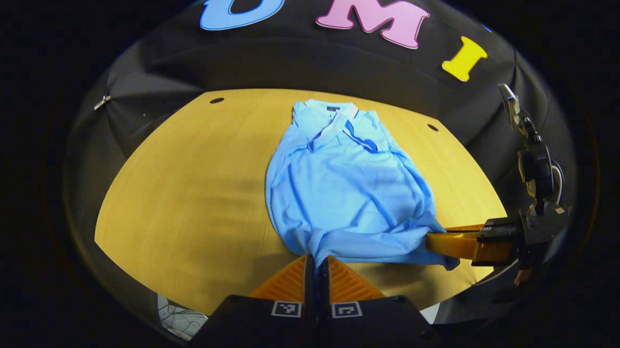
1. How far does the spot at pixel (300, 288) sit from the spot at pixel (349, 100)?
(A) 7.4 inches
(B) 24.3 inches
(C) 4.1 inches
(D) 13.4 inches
(B) 24.3 inches
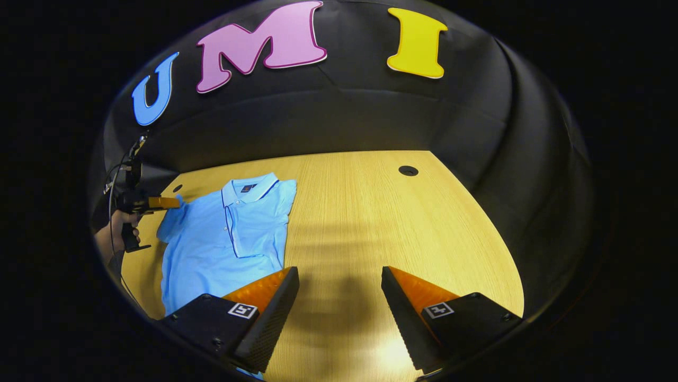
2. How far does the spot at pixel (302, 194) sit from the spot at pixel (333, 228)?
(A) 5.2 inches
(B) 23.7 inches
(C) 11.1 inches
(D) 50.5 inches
(A) 5.2 inches
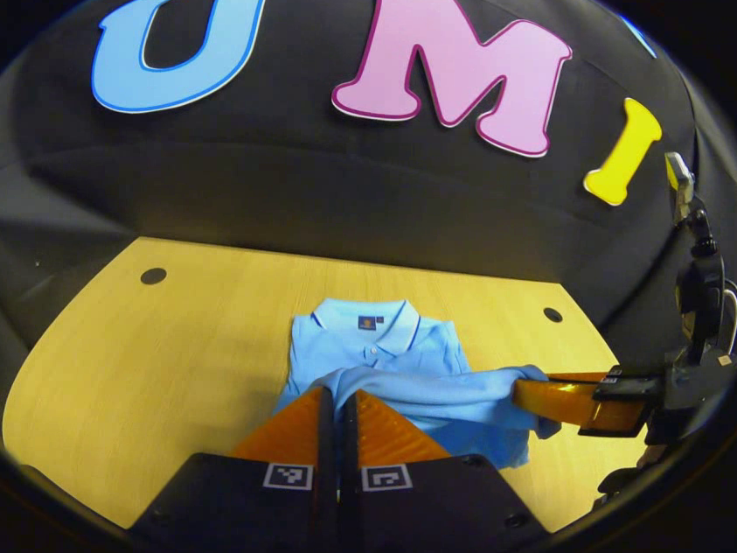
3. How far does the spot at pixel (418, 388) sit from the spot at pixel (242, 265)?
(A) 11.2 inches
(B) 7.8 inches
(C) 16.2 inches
(C) 16.2 inches
